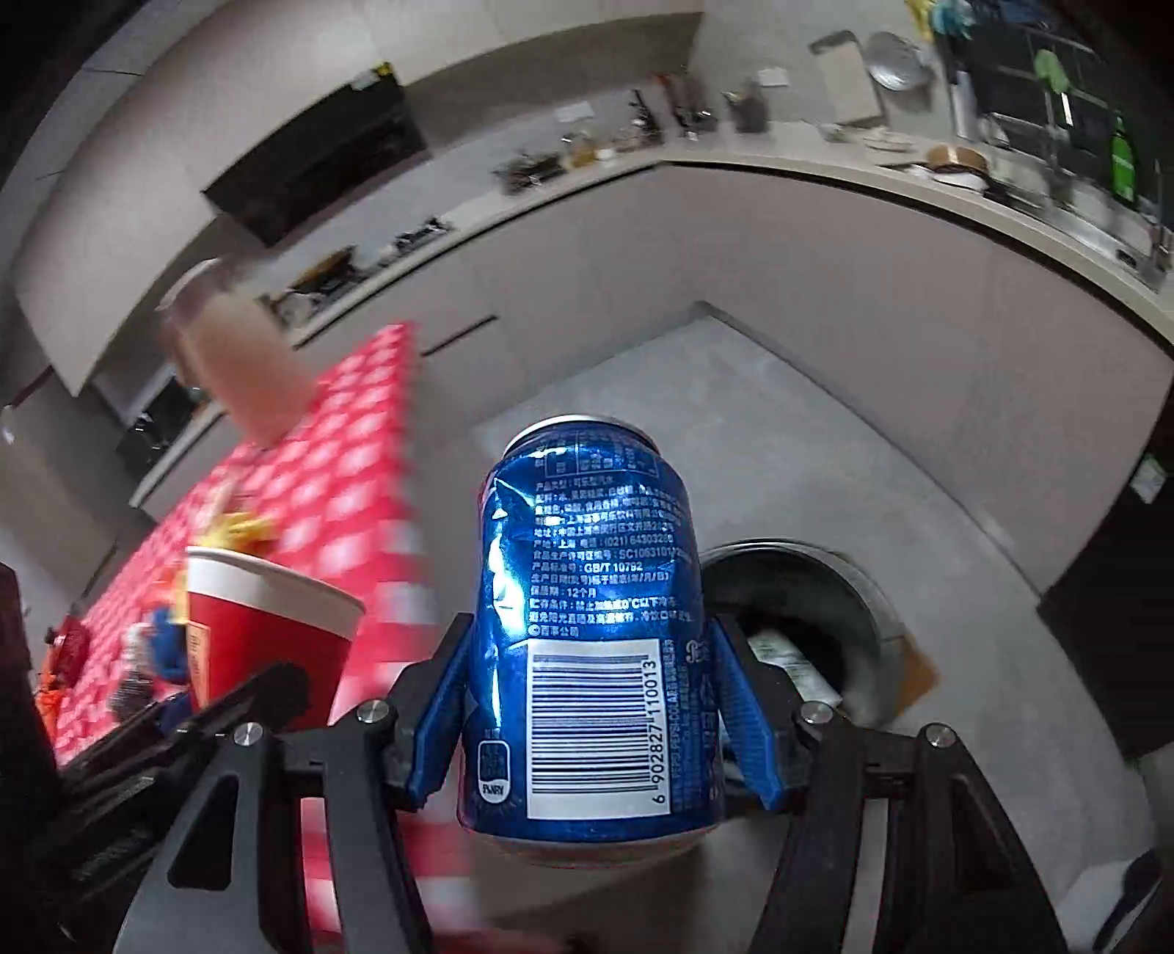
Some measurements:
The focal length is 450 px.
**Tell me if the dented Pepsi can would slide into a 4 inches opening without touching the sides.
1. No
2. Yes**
2

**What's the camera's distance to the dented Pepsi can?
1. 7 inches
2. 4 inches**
2

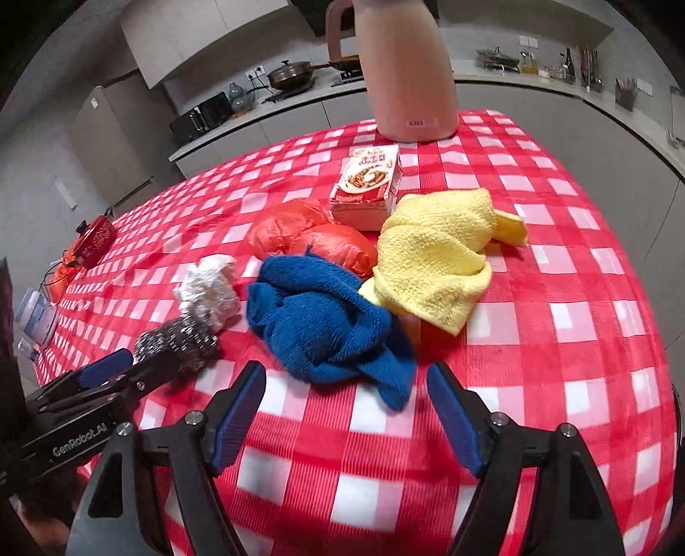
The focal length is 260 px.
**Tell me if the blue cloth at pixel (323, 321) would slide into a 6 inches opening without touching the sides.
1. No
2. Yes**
2

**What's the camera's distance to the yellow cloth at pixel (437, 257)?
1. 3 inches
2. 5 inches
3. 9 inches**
2

